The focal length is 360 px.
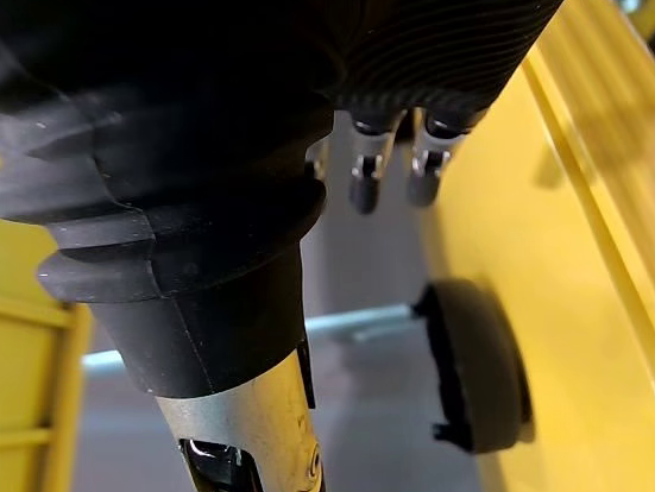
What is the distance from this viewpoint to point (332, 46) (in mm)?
61

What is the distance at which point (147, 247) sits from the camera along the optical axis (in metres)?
0.064

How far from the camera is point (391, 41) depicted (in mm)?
77

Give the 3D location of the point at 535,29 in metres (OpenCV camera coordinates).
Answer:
(0.049, -0.051, 0.086)

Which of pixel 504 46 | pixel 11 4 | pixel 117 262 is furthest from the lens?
pixel 504 46

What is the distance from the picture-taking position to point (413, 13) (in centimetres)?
7.0

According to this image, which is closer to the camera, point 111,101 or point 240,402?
point 111,101

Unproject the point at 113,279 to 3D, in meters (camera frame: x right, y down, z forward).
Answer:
(-0.039, 0.006, 0.064)

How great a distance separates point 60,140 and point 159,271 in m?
0.025

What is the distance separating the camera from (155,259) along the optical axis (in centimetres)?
6.4

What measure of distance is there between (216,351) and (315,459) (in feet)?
0.198

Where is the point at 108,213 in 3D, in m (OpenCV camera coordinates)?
(-0.038, -0.006, 0.061)

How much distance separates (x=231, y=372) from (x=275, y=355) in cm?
1.1

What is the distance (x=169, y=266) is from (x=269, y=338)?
32mm

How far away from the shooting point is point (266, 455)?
95 mm

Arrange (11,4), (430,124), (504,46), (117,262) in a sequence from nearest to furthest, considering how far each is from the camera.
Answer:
(11,4) → (117,262) → (504,46) → (430,124)

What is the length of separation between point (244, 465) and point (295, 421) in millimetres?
17

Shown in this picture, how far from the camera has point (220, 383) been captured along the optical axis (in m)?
0.085

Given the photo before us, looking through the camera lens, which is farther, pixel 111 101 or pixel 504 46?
pixel 504 46

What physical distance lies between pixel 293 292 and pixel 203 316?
0.071 feet

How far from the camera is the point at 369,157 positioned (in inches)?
6.85

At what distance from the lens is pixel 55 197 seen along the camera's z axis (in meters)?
0.056
